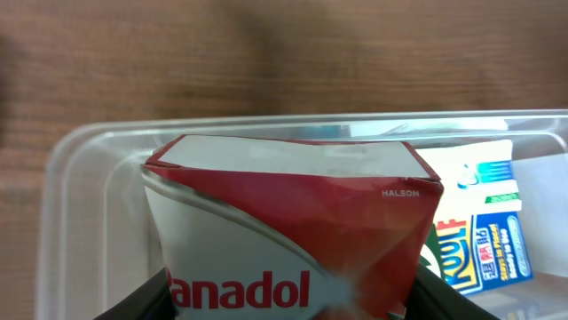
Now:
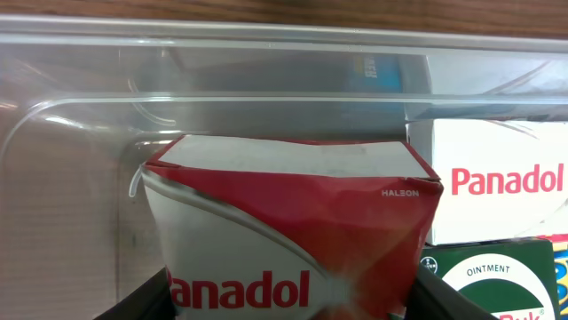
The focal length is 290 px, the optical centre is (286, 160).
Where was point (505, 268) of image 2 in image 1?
hidden
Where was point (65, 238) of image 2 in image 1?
[108, 250]
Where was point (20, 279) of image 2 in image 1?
[78, 281]
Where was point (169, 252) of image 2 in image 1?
on the gripper
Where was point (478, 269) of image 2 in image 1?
hidden
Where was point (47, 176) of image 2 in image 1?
[95, 206]
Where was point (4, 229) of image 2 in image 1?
[66, 246]
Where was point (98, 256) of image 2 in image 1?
[132, 262]
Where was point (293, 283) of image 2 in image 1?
moved
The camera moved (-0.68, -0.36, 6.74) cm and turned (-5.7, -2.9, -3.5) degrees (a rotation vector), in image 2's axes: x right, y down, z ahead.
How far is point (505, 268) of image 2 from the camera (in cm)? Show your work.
Same point in image 1: hidden, so can't triangulate
Estimated depth ≈ 12.6 cm
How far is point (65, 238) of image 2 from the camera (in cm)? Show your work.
Same point in image 1: (108, 250)
Lens distortion: small
Corrected for the turn = (108, 250) rotated by (5.7, 2.9, 3.5) degrees = (127, 207)
Disparity in x = 127 - 65 = 62 px
Pixels from centre = 127 - 286 = -159 px
Depth = (focal length × move right - pixels from centre × move ahead) / disparity = (290 × (-0.68) - (-159) × 6.74) / 62 = (-197.2 - (-1071.66)) / 62 = 874.46 / 62 = 14.1 cm
